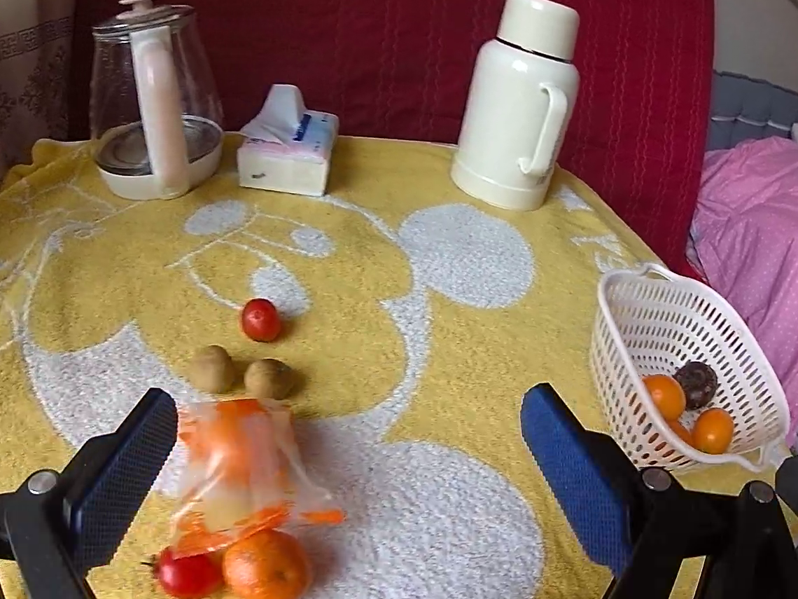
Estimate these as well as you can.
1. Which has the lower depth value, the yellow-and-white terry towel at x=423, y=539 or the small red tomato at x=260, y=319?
The yellow-and-white terry towel is in front.
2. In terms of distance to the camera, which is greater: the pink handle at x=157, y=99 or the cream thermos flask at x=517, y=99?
The cream thermos flask is the farther one.
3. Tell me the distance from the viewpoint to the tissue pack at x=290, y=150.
About 42.2 centimetres from the camera.
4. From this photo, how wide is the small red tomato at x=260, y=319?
Just about 3.0 centimetres.
